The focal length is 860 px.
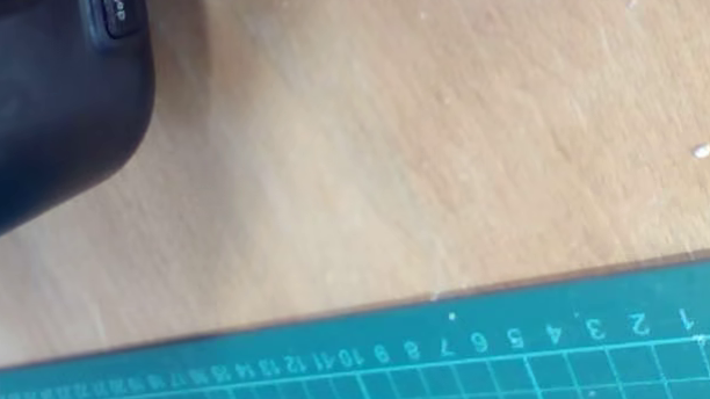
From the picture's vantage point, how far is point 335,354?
38.5 cm

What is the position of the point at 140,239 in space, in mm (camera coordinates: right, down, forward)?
(-106, 20, 418)

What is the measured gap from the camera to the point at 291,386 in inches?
15.86

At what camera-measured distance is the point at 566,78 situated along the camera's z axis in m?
0.304

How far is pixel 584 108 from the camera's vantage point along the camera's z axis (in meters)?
0.306

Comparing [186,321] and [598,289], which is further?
[186,321]

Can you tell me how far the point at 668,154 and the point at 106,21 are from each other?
0.641ft

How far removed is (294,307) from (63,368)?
0.168 meters

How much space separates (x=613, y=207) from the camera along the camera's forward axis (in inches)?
12.33

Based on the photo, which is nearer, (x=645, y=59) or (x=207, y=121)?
(x=645, y=59)

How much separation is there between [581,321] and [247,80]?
6.37 inches

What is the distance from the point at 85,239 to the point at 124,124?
13.6 cm

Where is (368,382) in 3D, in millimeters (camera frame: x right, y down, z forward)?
(6, 81, 383)

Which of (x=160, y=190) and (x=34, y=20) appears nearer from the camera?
(x=34, y=20)

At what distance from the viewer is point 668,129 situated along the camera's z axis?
0.973 ft

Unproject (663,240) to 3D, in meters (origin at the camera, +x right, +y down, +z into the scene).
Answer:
(0.104, 0.014, 0.310)

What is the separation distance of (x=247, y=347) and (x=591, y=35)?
21.0 cm

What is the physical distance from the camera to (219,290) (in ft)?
1.332

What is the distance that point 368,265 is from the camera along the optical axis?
0.365 metres

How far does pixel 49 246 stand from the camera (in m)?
0.450

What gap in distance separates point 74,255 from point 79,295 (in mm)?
24
